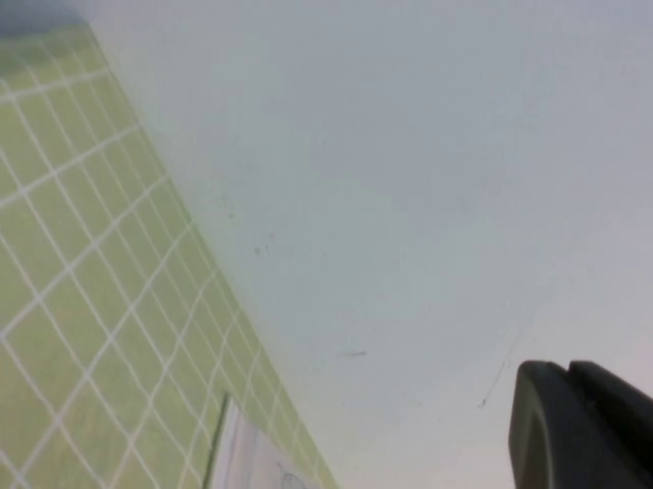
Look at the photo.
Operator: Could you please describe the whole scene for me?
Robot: The view is steeply tilted, with a green surface marked by a grid of pale lines on the left and a plain, pale surface with a few small marks filling most of the rest. A whitish object with a dark edge is partly visible at the bottom, and a dark shape sits in the lower right corner.
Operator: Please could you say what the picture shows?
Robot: It shows a green surface with pale grid lines next to a large pale surface, with part of a whitish object at the bottom and a dark shape in the lower right corner.
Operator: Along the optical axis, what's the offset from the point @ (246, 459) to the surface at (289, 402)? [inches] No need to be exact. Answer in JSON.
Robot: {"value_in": 6}
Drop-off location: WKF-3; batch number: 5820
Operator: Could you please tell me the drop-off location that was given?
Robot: WKF-3
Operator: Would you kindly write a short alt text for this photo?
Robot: A tilted close view of a green gridded surface beside a plain pale one.
